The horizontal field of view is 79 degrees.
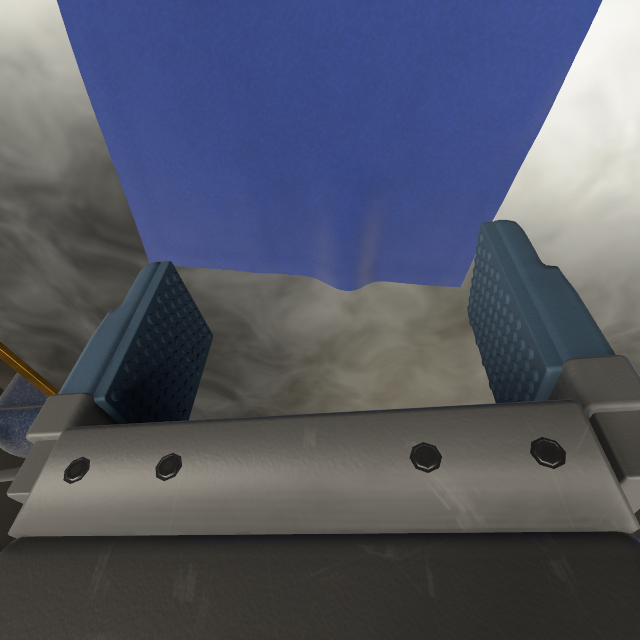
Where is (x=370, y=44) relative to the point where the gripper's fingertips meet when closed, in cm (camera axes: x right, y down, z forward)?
(2.2, -11.8, 5.0)

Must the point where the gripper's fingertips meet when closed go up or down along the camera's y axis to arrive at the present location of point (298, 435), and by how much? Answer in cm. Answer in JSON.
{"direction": "down", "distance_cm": 3.1}

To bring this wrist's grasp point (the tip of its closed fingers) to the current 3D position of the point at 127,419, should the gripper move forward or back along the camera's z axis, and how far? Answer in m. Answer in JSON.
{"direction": "back", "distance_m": 0.034}

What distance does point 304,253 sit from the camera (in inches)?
10.65

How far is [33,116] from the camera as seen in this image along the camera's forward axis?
0.211 m

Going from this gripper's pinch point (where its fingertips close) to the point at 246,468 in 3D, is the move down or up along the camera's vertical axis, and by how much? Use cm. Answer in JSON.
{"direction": "down", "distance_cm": 3.6}

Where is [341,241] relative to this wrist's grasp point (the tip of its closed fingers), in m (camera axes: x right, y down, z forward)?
(0.012, -0.040, 0.120)

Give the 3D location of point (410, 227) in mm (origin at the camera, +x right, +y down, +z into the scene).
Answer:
(59, -61, 252)

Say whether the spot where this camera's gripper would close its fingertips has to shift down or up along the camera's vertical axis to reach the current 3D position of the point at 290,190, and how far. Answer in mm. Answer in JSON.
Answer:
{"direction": "up", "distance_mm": 68}

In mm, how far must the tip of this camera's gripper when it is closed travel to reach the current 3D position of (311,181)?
124

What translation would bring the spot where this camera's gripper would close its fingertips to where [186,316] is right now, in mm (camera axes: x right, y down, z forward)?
(-48, 10, 0)

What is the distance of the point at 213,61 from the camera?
18.8cm

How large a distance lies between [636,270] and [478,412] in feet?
0.955

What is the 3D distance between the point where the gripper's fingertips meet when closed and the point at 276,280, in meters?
0.165

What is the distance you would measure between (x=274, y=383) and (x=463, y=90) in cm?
29.3

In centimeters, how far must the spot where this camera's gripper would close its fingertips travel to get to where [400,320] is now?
19.8

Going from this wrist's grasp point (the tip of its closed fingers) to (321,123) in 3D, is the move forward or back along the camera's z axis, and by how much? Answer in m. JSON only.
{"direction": "forward", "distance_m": 0.077}

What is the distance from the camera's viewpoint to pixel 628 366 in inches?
2.77

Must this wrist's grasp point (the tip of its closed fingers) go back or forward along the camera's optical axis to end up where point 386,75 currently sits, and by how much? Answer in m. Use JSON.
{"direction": "forward", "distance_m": 0.059}

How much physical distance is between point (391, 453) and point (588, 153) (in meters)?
0.236
